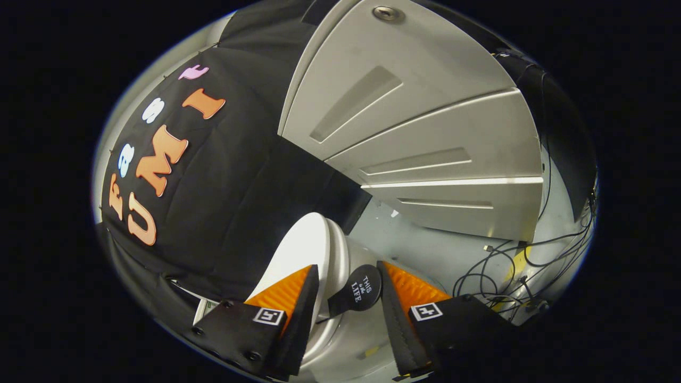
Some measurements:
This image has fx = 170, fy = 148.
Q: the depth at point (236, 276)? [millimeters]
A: 869 mm
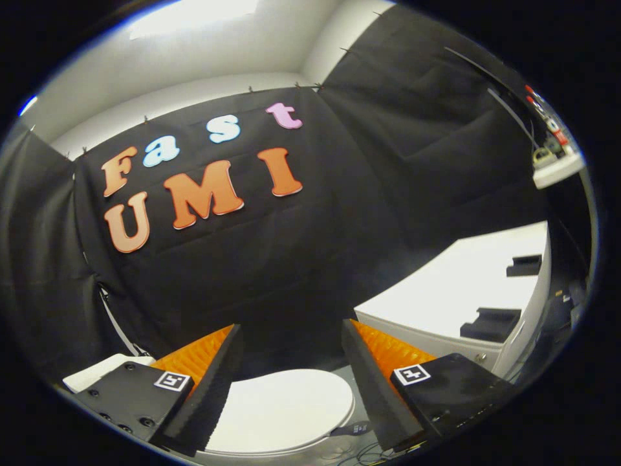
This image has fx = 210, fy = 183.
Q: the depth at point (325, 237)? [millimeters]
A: 1061 mm
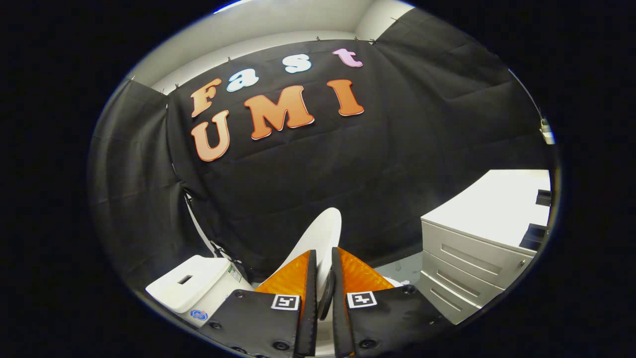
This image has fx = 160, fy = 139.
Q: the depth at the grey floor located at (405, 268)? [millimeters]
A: 904 mm
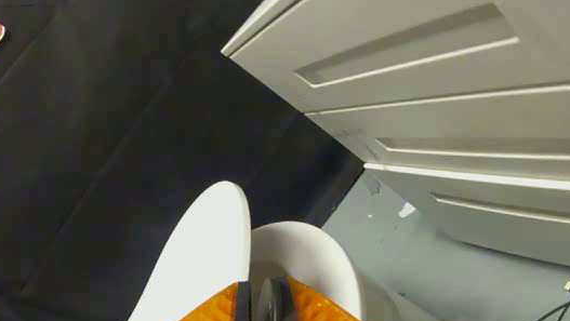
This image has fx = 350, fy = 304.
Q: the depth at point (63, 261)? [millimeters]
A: 862 mm
